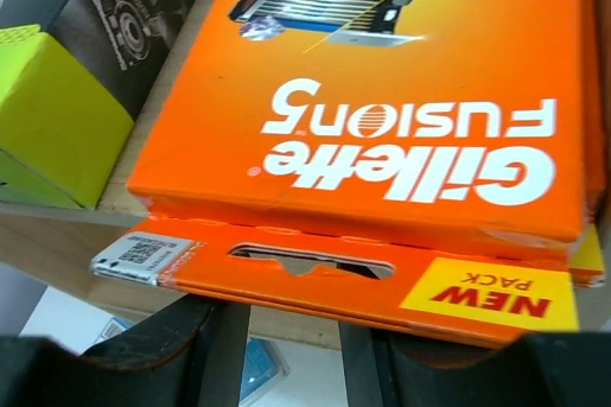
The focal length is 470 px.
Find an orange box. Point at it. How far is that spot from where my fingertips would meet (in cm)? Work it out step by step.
Where the fingertips would meet: at (285, 254), depth ≈ 14.9 cm
Orange box: at (374, 108), depth ≈ 10.5 cm
Ahead = object depth - fingertip depth = 10.5 - 14.9 = -4.4 cm
Right of the fingertips ≈ 2.1 cm
Down from the fingertips ≈ -3.8 cm
Straight-line distance = sqrt(ahead^2 + right^2 + down^2) = sqrt((-4.4)^2 + 2.1^2 + (-3.8)^2) = 6.2 cm
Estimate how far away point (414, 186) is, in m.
0.093
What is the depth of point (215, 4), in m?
0.144
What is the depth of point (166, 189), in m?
0.112
